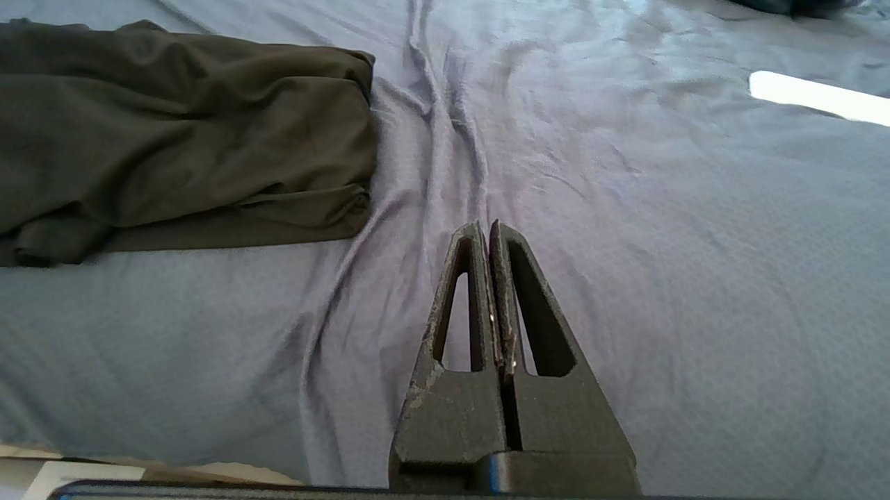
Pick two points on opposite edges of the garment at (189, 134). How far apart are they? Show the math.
Actual size ≈ 15.6 cm
Edges: (189, 34), (189, 248)
Size in pixels = 248 - 34 = 214 px
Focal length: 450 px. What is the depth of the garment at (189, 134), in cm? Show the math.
Distance from the camera = focal length × actual size / size in pixels = 450 × 15.6 / 214 = 32.8 cm
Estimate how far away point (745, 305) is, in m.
0.292
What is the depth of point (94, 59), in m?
0.309
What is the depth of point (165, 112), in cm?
31.3
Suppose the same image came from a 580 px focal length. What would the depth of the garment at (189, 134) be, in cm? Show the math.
Distance from the camera = focal length × actual size / size in pixels = 580 × 15.6 / 214 = 42.3 cm
